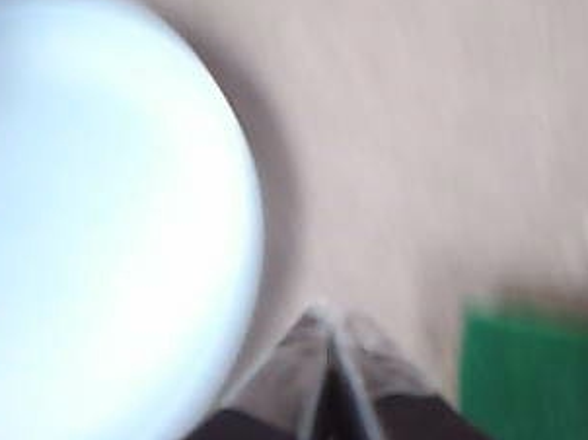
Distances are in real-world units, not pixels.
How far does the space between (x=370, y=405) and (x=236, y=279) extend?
210 millimetres

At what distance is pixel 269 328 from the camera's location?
1.042ft

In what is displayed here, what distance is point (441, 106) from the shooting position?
0.330 meters

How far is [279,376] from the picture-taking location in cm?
10.6

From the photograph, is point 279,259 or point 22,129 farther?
point 22,129

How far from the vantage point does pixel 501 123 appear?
32.4 cm

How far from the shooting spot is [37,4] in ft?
1.145

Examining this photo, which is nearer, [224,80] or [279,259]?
[279,259]

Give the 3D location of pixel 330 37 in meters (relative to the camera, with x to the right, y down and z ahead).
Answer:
(0.014, -0.073, 0.347)

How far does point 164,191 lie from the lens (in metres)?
0.334

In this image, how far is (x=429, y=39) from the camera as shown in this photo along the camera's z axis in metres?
0.339

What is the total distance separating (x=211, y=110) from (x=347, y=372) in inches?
8.79

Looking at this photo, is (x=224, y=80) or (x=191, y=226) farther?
(x=224, y=80)

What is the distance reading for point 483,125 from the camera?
1.066 feet

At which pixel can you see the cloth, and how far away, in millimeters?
[571, 396], 258 millimeters

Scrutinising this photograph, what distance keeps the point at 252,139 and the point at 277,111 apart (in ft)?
0.048

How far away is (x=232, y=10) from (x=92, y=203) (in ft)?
0.319

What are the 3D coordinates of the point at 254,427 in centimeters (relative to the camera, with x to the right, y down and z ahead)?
(-0.4, 2.2, 9.4)
